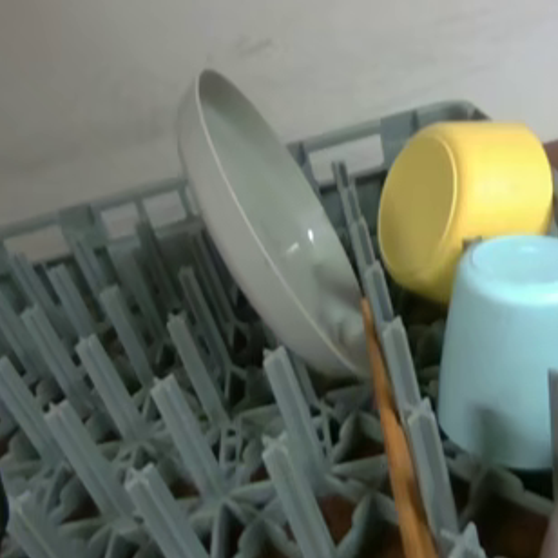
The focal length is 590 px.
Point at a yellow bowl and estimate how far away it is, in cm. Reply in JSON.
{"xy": [468, 180], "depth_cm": 30.5}
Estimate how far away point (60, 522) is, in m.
0.32
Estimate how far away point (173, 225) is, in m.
0.50
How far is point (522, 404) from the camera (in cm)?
24.6
